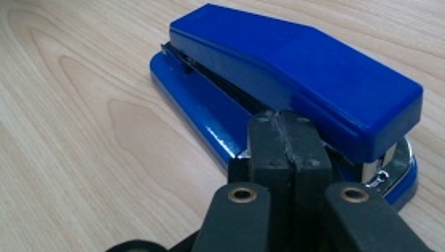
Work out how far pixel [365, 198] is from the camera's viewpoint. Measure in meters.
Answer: 0.069 m.
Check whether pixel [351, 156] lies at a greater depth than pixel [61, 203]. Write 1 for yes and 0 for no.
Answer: 0
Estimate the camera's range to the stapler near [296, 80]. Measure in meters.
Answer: 0.096 m.
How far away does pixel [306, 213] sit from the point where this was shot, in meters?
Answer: 0.078 m.
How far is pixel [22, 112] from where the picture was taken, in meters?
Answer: 0.194 m.
